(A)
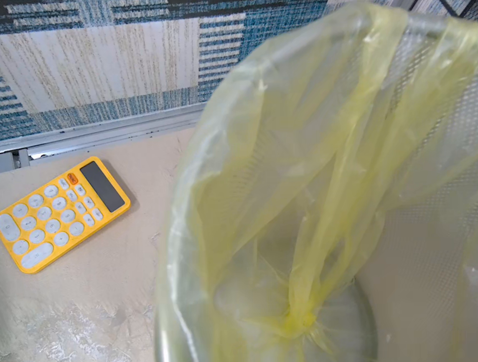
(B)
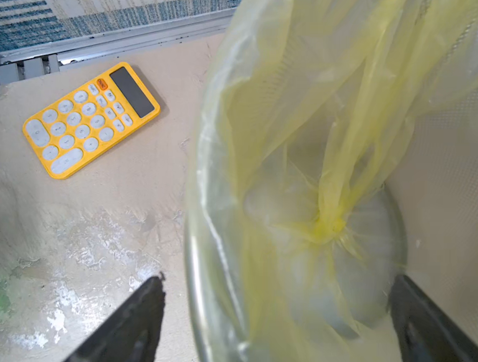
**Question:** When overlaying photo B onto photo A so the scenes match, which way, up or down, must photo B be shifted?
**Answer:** down

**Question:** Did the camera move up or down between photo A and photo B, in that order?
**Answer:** down

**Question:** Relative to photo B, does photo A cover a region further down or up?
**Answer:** up

